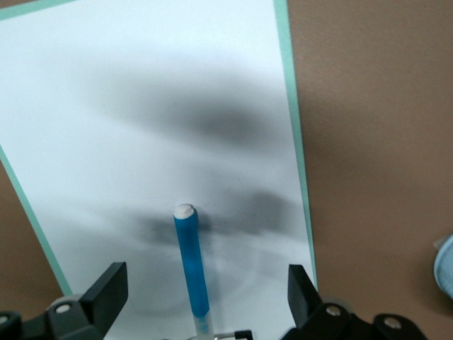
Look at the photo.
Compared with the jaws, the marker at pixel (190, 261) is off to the left.
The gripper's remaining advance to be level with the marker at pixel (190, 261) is 0.05m.
